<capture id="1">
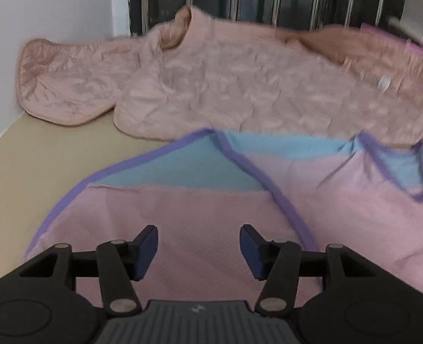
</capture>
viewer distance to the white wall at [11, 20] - 250 mm
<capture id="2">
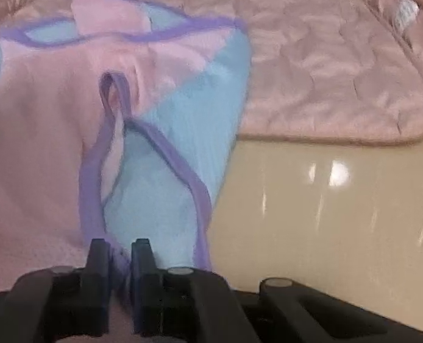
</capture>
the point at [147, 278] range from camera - 106 mm
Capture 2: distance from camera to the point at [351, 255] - 213 mm
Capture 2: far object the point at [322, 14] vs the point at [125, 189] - the point at [322, 14]
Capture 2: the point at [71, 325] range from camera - 92 mm
